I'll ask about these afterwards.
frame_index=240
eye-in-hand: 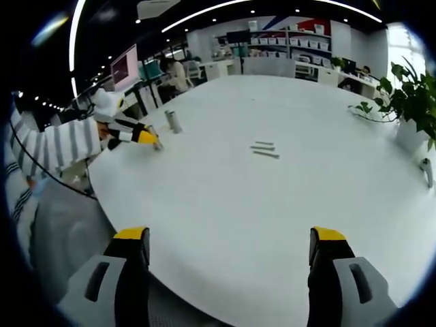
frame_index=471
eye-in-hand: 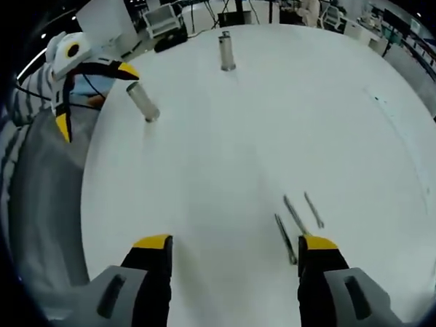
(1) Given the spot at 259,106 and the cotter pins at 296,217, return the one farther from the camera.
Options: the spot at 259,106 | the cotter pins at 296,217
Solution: the spot at 259,106
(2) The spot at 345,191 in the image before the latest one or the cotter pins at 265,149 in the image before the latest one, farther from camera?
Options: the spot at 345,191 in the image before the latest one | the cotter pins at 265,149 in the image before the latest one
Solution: the cotter pins at 265,149 in the image before the latest one
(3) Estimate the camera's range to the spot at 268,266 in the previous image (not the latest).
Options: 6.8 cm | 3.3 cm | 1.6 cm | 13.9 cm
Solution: 13.9 cm
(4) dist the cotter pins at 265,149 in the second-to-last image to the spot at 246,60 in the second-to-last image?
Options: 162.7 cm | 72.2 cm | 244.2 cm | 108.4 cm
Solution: 108.4 cm
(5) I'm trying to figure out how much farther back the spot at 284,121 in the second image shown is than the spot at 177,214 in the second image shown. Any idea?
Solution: 2.5 cm.
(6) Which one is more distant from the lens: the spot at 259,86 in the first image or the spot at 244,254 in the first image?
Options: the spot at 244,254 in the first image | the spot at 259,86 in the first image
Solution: the spot at 259,86 in the first image
